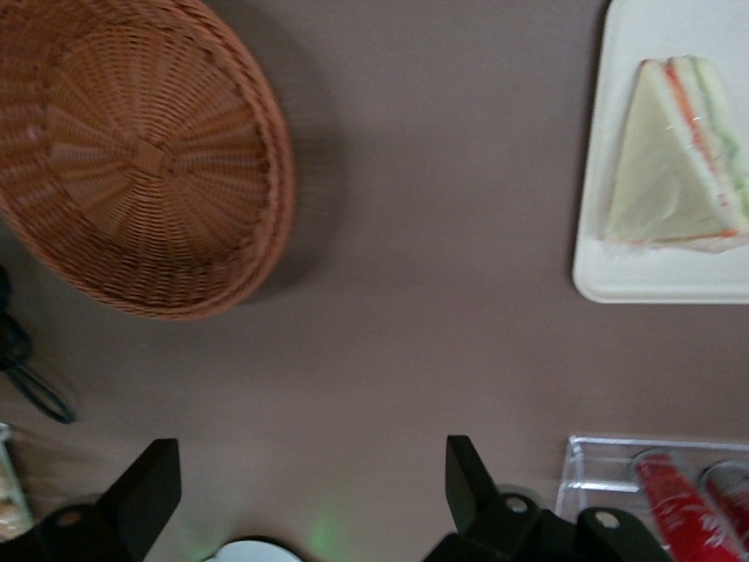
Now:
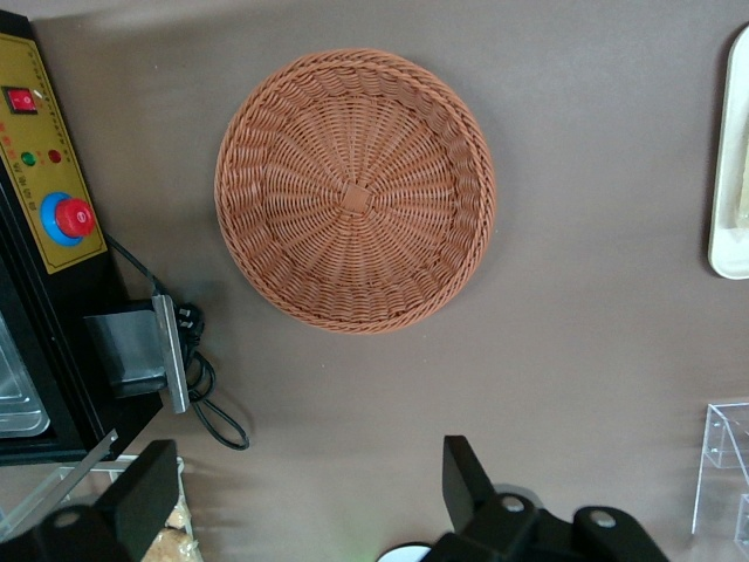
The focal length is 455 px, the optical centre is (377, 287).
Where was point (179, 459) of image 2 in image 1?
[6, 426]
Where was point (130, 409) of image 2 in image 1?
out of view
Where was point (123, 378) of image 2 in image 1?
out of view
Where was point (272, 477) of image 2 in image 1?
[105, 454]
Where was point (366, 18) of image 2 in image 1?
out of view
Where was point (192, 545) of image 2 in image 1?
[19, 516]
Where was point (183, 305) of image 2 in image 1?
out of view
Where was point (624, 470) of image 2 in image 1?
hidden
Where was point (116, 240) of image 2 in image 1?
out of view
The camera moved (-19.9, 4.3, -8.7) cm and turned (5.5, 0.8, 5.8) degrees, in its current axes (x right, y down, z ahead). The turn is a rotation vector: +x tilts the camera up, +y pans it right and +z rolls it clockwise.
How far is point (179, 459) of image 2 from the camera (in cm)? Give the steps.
In image 1: (6, 426)
Lens distortion: small
Without the rotation = (6, 426) rotated by (-5.5, -0.8, -5.8) degrees = (-1, 517)
Shift in x = -1 - 179 = -180 px
Pixels from centre = -1 - 377 = -378 px
Depth = (focal length * move right - pixels from centre * move ahead) / shift = (455 * (-19.9) - (-378) * (-8.7)) / (-180) = (-9054.5 - 3288.6) / (-180) = -12343.1 / (-180) = 68.6 cm
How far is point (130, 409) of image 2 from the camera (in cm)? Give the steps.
In image 1: out of view, so can't triangulate
Estimated depth ~ 56.5 cm
